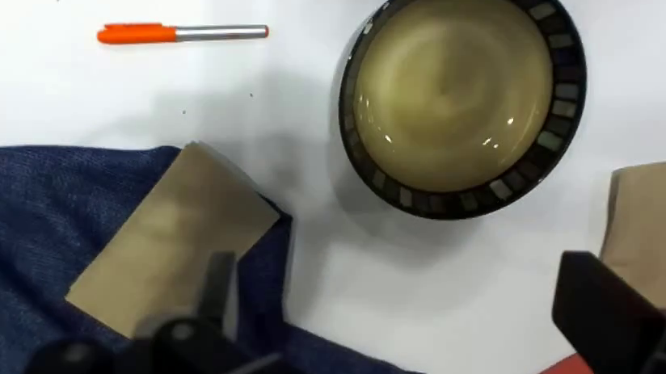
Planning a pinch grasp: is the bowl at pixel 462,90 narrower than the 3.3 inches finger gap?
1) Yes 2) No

2

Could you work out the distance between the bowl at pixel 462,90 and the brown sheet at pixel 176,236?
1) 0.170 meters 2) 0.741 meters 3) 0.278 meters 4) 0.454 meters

3

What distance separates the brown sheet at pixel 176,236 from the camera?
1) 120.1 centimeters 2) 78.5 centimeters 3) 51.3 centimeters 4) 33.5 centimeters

3

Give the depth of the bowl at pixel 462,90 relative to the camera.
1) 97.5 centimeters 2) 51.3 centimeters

2

